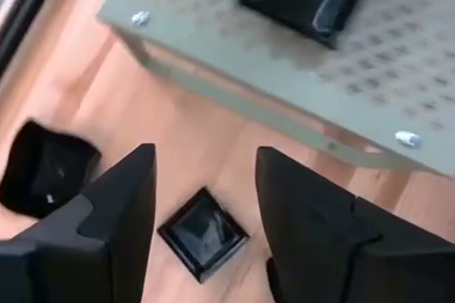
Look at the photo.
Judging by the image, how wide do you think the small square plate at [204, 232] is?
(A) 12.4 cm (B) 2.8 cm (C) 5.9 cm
(C)

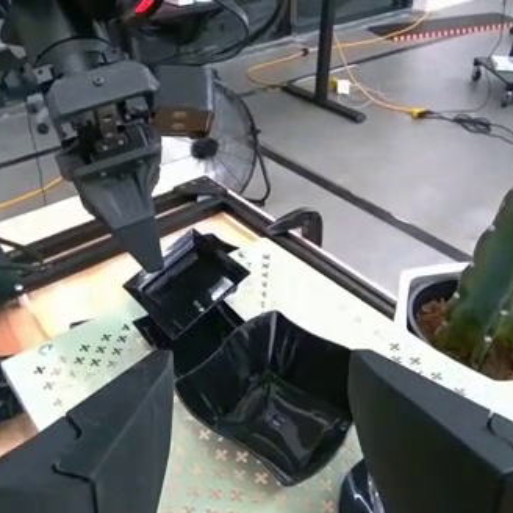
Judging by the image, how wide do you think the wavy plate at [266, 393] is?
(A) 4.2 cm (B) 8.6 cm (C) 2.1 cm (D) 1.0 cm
(B)

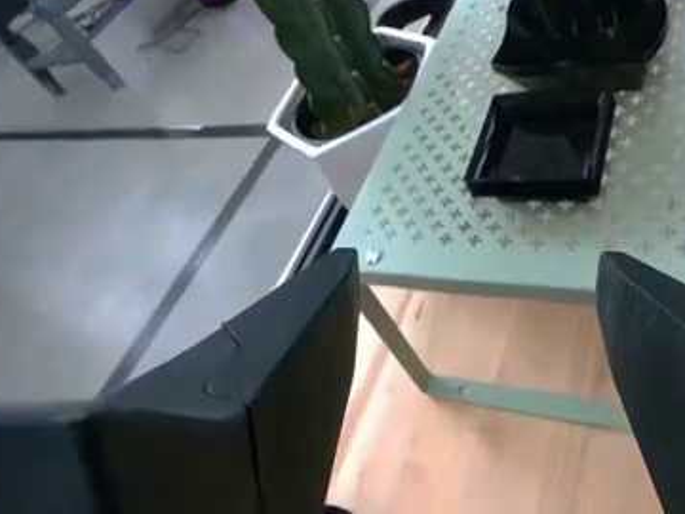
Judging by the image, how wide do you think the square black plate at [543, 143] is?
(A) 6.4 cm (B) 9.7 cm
(A)

